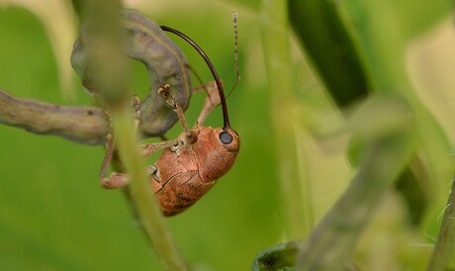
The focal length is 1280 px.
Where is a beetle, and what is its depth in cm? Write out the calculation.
Position in the image: (188, 149)
Edge pixels: (162, 213), (235, 17)
Apparent size = sqrt((235 - 162)**2 + (213 - 17)**2) = 209 px
True size ~ 1.2 cm
Distance = focal length * true size / apparent size = 1280 * 1.2 / 209 = 7.3 cm
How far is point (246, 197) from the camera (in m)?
0.093
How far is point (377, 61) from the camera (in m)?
0.090
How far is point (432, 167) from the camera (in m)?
0.087
